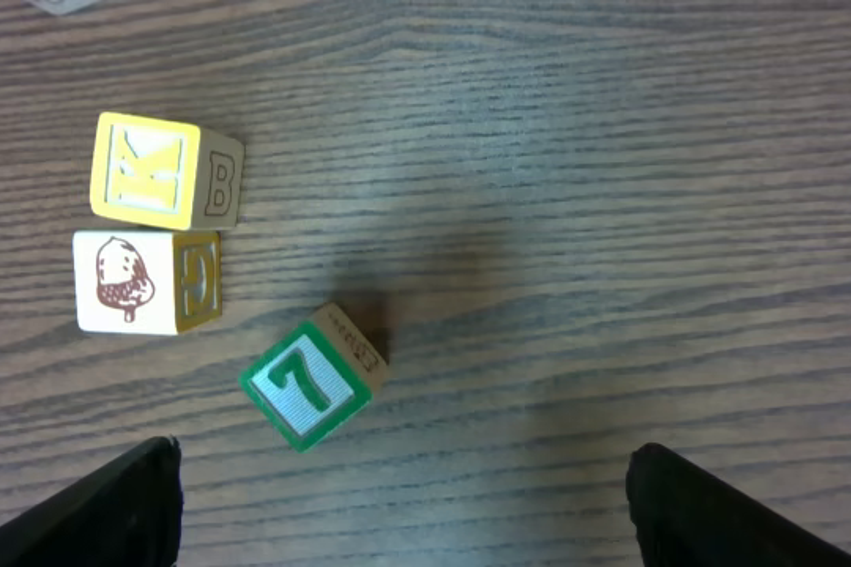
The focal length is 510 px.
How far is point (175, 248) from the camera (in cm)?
14.5
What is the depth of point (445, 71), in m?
0.16
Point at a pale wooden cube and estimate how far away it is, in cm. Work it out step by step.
Pixel: (317, 377)
Endpoints: (284, 339), (348, 417)
Size in pixels = √((348 - 284)² + (417 - 339)²) = 101 px
Physical size ≈ 2.8 cm
Distance from the camera = focal length · physical size / size in pixels = 510 · 2.8 / 101 = 14.1 cm
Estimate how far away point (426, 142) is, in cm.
16.4
